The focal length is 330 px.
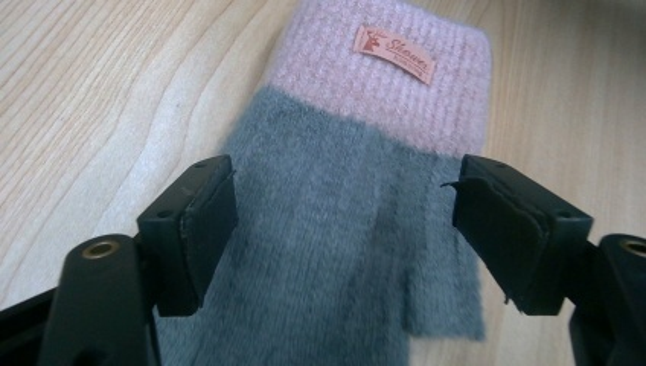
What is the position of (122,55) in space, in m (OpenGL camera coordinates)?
(-0.084, 0.053, -0.138)

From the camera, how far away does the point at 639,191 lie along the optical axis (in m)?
0.17

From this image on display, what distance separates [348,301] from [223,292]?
0.04 m

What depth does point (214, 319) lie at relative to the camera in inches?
3.65

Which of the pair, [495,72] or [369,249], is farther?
[495,72]

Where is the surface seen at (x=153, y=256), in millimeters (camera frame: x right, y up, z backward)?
(-35, -15, -68)

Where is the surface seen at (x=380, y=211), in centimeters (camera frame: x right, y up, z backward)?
(1.7, -0.9, -10.2)

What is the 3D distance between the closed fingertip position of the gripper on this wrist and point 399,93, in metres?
0.04

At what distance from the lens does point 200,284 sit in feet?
0.24

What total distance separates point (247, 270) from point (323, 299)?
0.02 m

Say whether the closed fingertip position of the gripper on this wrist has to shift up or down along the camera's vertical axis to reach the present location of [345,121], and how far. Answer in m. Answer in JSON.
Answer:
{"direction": "up", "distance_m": 0.028}

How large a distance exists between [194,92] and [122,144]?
0.115 feet

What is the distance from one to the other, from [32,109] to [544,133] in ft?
0.75

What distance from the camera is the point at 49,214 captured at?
0.12 metres

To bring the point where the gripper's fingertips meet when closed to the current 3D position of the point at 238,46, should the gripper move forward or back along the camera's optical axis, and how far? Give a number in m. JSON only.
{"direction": "forward", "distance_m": 0.036}

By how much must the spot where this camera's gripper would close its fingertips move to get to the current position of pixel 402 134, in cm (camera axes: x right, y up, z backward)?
(1.9, 2.4, -0.3)

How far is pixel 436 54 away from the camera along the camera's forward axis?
12.3 cm

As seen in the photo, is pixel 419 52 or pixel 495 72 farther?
pixel 495 72

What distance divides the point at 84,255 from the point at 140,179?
0.219 ft

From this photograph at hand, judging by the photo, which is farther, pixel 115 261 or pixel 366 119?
pixel 366 119

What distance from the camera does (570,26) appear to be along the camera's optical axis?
0.655 feet

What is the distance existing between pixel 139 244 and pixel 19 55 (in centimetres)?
12.0

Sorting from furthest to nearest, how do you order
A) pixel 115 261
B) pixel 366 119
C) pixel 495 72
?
pixel 495 72
pixel 366 119
pixel 115 261

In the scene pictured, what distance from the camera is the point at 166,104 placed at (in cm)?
13.5

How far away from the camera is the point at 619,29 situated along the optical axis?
208 mm

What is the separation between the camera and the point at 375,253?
10.0 centimetres

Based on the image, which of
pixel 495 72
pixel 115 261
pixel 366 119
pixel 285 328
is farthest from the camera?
pixel 495 72
